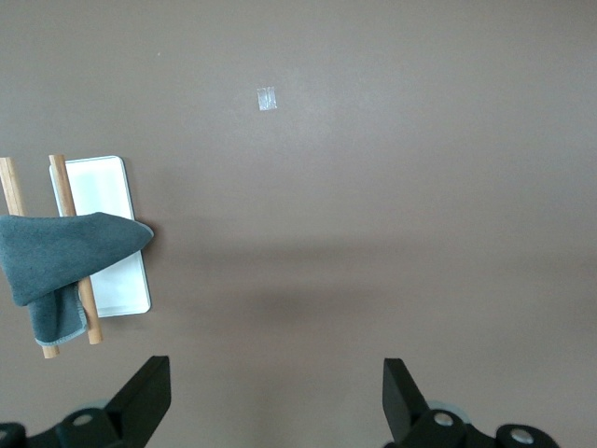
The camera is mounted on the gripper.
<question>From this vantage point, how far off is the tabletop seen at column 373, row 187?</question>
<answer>52.5 cm.</answer>
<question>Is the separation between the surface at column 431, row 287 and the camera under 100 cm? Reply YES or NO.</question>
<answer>YES.</answer>
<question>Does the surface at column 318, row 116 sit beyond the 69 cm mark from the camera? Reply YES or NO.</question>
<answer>NO.</answer>
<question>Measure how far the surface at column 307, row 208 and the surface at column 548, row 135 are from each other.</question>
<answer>35.8 cm.</answer>
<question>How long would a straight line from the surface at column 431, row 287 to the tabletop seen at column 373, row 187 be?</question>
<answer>17.7 cm.</answer>
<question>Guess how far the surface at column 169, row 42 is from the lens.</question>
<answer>49.7 cm.</answer>
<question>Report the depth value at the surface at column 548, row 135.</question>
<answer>50.8 cm.</answer>
